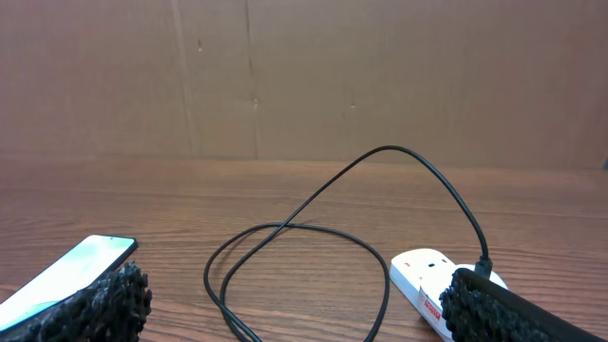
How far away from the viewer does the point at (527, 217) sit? 439 mm
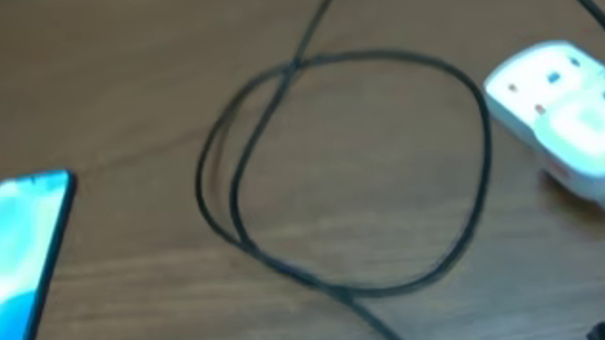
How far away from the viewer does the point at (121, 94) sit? 536 mm
